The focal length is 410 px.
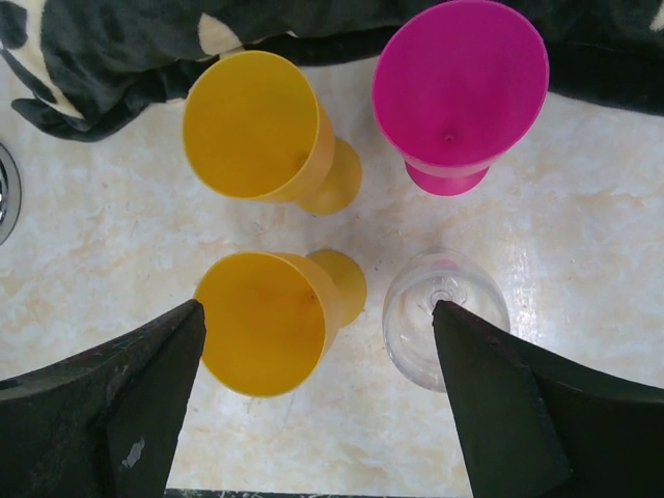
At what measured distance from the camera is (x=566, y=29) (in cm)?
30.1

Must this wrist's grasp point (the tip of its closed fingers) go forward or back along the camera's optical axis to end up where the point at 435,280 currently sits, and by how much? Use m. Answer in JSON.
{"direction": "forward", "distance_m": 0.048}

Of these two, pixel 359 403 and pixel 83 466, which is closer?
pixel 83 466

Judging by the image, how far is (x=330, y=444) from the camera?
393mm

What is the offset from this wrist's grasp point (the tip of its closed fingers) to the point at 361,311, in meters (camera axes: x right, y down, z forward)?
(0.032, 0.035, 0.233)

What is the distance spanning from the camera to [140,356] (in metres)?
0.096

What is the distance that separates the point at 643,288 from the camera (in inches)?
12.84

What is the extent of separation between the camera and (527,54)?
0.639ft

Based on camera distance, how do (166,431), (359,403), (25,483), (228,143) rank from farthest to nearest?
(359,403) > (228,143) > (166,431) > (25,483)

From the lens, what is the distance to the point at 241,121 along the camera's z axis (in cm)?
26.7

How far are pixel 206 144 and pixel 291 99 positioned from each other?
0.060 metres

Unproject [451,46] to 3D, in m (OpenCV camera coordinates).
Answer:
(0.064, -0.110, 0.216)

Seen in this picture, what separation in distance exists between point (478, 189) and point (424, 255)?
7.4cm

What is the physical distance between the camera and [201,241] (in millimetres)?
419

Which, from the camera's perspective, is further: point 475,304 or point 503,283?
point 503,283

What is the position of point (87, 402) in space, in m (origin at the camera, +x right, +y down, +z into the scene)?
(-0.045, 0.028, 0.074)

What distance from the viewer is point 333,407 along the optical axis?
15.41 inches

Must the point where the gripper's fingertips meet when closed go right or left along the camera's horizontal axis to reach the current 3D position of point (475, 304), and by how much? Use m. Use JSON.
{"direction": "right", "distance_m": 0.073}

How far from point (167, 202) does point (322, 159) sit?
251 millimetres

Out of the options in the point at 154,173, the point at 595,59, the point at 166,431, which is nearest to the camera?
the point at 166,431

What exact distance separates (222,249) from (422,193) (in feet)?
0.673

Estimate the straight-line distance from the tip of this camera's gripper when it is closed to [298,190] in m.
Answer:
0.111

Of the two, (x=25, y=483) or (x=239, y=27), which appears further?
(x=239, y=27)

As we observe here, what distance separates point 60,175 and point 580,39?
0.531 m

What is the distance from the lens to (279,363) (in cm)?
25.3

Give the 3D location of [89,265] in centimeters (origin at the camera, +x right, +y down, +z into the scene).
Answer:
(-27.2, 1.4, 45.3)
